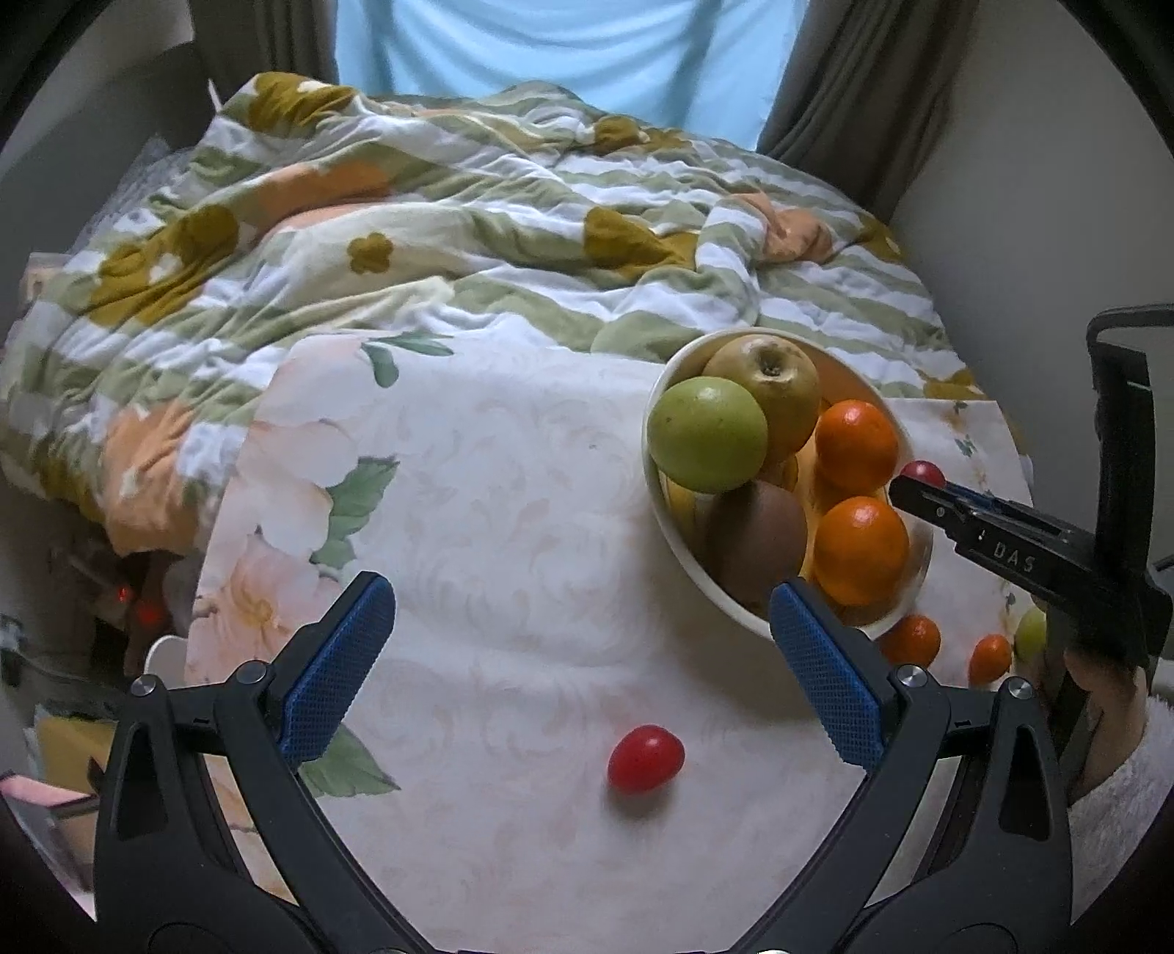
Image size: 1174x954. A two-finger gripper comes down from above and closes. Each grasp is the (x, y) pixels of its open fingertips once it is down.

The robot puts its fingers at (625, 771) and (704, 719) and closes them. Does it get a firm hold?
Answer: No

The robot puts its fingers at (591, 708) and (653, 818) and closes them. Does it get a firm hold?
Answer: Yes

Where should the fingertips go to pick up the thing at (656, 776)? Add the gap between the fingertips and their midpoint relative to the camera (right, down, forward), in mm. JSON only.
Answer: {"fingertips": [[602, 805], [674, 710]], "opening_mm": 58, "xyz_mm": [25, 142, 171]}

